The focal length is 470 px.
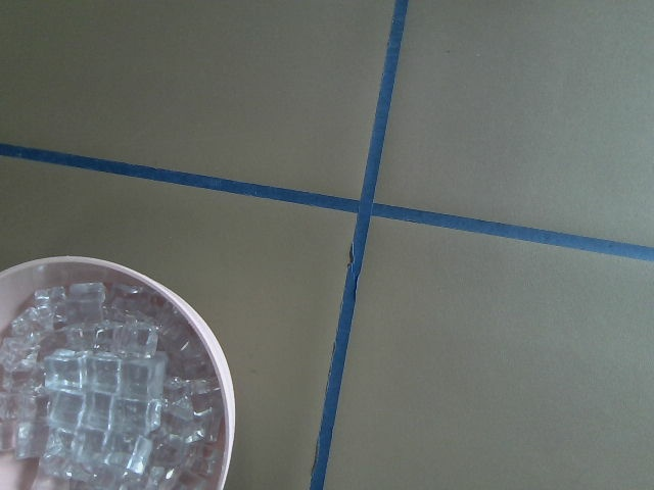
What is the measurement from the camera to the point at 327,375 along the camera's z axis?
0.363 metres

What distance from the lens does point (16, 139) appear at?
39.4cm

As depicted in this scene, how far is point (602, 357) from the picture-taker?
13.77 inches

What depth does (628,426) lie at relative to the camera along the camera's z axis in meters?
0.345

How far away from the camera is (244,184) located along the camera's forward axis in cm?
37.7

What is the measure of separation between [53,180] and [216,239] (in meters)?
0.146

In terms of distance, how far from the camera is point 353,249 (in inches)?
14.47

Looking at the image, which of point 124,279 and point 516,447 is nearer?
point 124,279

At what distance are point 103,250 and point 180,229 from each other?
0.066m

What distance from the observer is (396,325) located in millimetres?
362

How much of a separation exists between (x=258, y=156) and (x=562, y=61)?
0.248m

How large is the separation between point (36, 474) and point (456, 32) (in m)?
0.450

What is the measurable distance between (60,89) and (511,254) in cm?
38.9

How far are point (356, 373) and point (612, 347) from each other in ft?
0.628

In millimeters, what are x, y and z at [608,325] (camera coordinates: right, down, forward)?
(209, 61, 351)

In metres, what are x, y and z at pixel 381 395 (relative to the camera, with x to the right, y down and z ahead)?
(0.041, 0.116, 0.359)

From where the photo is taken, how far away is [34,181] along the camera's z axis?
1.281 ft

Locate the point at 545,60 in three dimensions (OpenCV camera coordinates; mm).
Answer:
(168, -142, 366)

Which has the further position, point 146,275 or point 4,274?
point 146,275

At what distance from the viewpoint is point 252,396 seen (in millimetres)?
366

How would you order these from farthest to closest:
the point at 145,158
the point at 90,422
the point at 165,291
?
the point at 145,158 > the point at 90,422 > the point at 165,291

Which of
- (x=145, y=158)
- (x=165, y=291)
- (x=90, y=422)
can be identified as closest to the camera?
(x=165, y=291)

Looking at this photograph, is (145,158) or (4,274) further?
(145,158)
